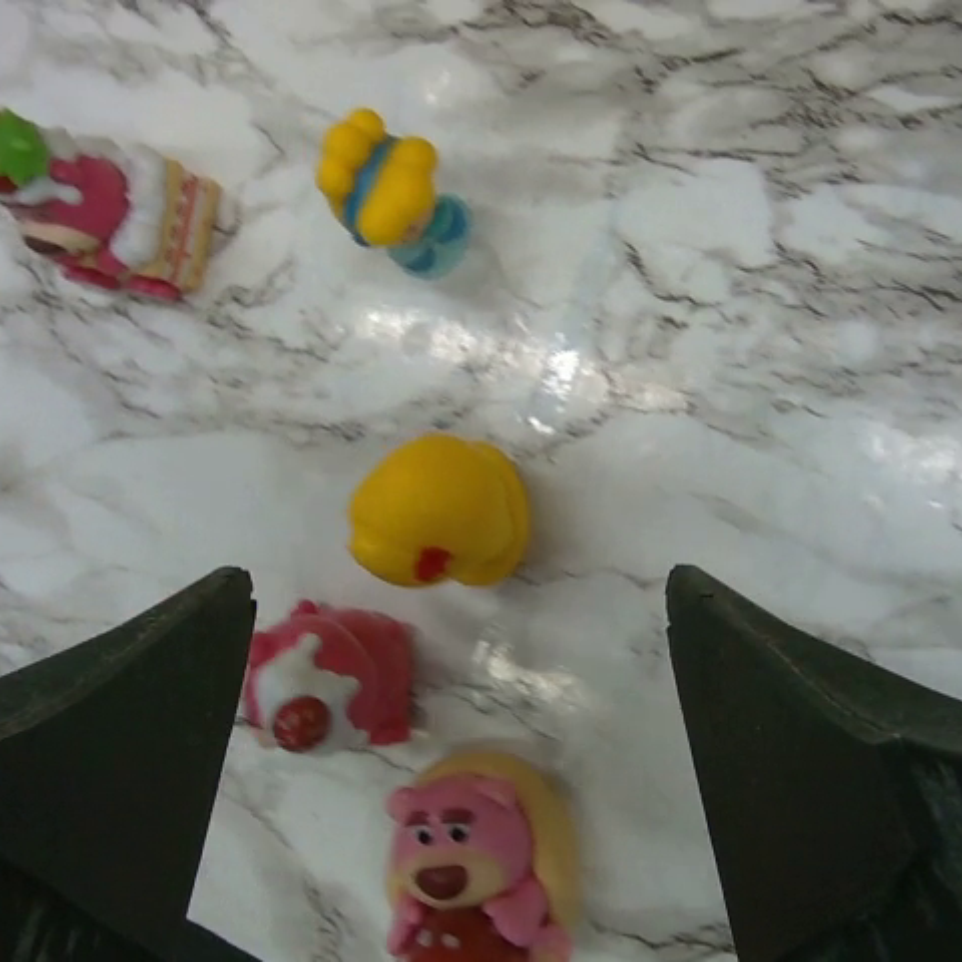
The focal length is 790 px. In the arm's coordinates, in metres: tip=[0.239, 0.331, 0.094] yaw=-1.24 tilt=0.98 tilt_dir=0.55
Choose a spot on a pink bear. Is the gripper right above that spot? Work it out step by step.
Pink bear: at (463, 842)
Where the gripper would land: (553, 572)
Error right in the picture ≈ -0.016 m
Error up in the picture ≈ -0.066 m
Picture right, in the arm's axes = (cos(yaw), sin(yaw)) = (cos(-1.24), sin(-1.24)) = (0.325, -0.946)
Picture up, in the arm's axes = (-sin(yaw), cos(yaw)) = (0.946, 0.325)
Move = error right · picture right + error up · picture up = -0.016 · (0.325, -0.946) + (-0.066) · (0.946, 0.325) = (-0.068, -0.006) m
New position = tip + move = (0.239, 0.331) + (-0.068, -0.006) = (0.171, 0.325) m
Distance to move = √((-0.068)² + (-0.006)²) = 0.068 m
Lined up (within 0.02 m)? 0.068 ≥ 0.02, so no
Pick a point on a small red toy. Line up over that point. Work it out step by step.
Small red toy: at (329, 672)
Where the gripper would land: (553, 572)
Error right in the picture ≈ -0.044 m
Error up in the picture ≈ -0.023 m
Picture right, in the arm's axes = (cos(yaw), sin(yaw)) = (cos(-1.24), sin(-1.24)) = (0.325, -0.946)
Picture up, in the arm's axes = (-sin(yaw), cos(yaw)) = (0.946, 0.325)
Move = error right · picture right + error up · picture up = -0.044 · (0.325, -0.946) + (-0.023) · (0.946, 0.325) = (-0.036, 0.034) m
New position = tip + move = (0.239, 0.331) + (-0.036, 0.034) = (0.203, 0.365) m
Distance to move = √((-0.036)² + 0.034²) = 0.050 m
Already lined up (within 0.02 m)? 0.050 ≥ 0.02, so no
